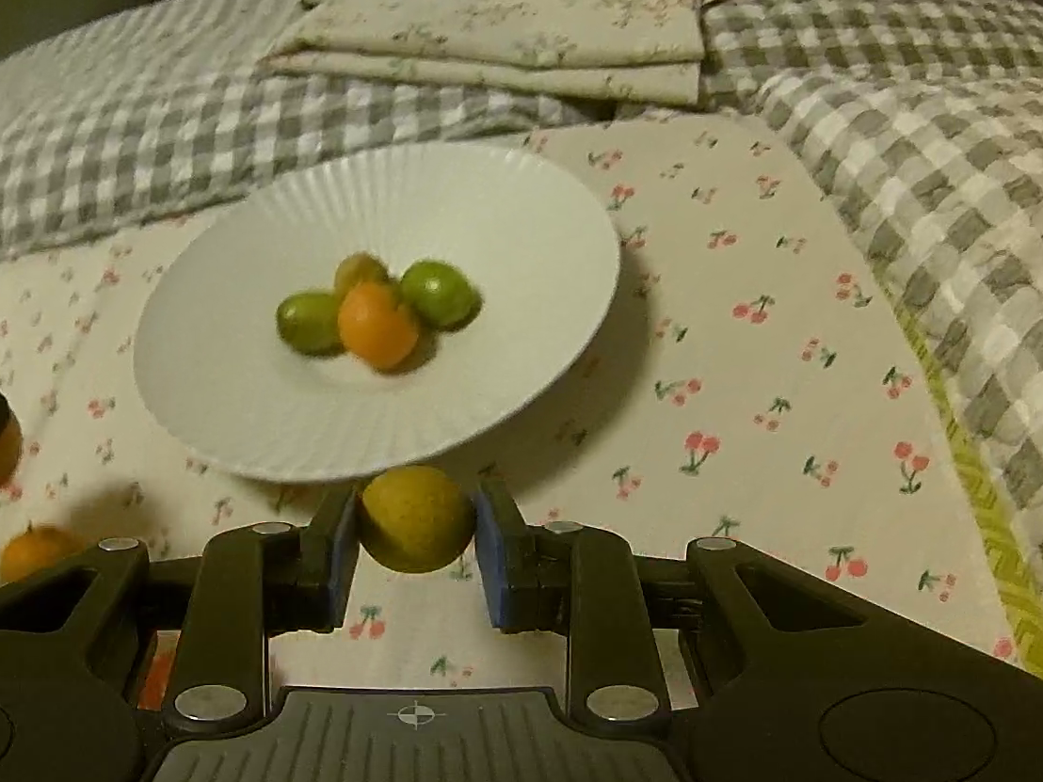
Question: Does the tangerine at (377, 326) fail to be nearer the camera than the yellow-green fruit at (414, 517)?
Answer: yes

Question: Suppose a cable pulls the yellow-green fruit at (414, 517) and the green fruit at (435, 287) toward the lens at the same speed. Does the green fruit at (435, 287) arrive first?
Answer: no

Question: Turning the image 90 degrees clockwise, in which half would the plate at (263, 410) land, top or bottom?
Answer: top

